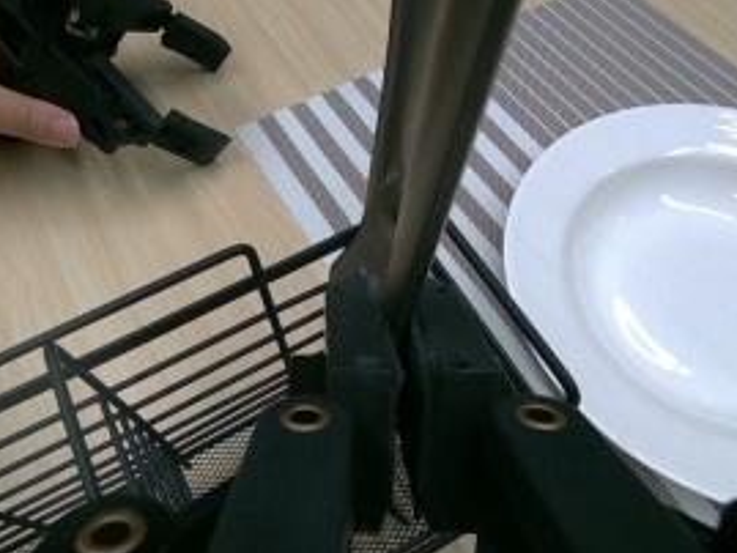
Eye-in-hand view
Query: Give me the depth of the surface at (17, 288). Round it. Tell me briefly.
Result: The camera is 31 cm from the surface at (17, 288).
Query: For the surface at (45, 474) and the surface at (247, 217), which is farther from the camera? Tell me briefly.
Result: That would be the surface at (247, 217).
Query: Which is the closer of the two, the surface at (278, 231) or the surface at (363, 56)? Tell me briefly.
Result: That would be the surface at (278, 231).
